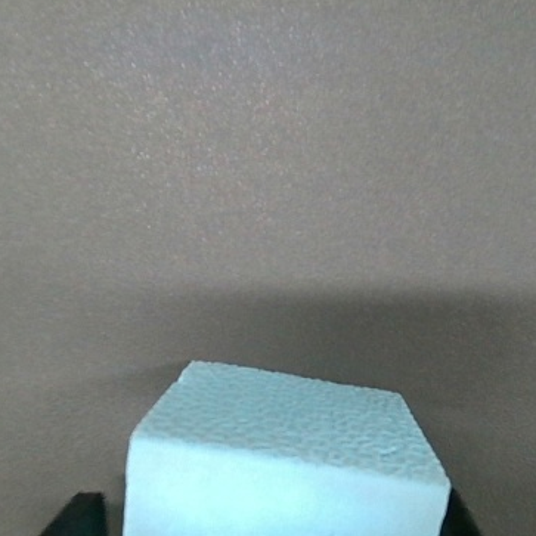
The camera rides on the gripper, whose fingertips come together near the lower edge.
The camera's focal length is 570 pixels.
To line the hand up with the small light sky-blue matte cube near (x=285, y=514), how far left or right, and how far up or down? I need it in meters. Roughly is fine. Answer in JSON. Positive means right and down.
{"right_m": 0.01, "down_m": -0.03}
distance camera the small light sky-blue matte cube near (x=285, y=514)
I need it in meters. Roughly is fine. Answer in JSON.
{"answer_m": 0.11}
